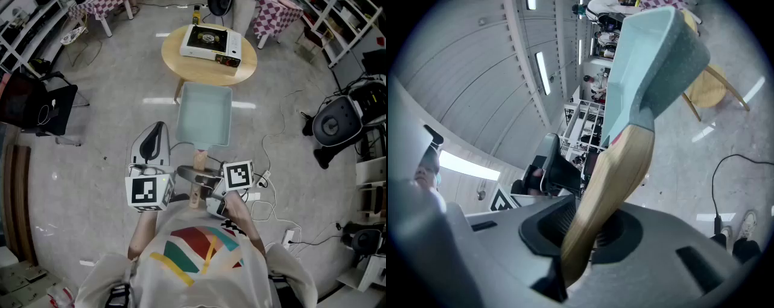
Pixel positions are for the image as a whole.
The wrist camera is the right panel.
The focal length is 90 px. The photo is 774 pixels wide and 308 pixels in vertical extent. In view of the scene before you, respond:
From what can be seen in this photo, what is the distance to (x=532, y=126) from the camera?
8.846ft

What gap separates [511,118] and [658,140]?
9.725 ft

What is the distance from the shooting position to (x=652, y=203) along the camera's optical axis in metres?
0.860

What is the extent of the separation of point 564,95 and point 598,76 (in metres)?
2.644

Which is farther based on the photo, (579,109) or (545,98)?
(579,109)

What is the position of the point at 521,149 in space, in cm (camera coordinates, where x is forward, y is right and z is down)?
(245.4, -180.1, -7.1)

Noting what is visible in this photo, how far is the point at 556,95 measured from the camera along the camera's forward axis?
11.618 feet

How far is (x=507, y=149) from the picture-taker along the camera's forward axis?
1.911 m

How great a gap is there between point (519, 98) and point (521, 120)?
562mm

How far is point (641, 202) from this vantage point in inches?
43.09

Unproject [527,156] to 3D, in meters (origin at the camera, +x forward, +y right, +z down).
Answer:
(2.847, -1.838, 0.168)

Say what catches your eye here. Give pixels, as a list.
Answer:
- handle [611,193]
- pan [653,54]

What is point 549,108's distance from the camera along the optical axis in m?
3.370

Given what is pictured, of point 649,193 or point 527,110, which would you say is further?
point 527,110

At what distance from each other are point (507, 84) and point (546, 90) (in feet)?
3.515

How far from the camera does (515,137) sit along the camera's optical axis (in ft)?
6.780

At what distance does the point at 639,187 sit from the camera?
130.3 cm

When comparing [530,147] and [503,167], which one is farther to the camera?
[530,147]
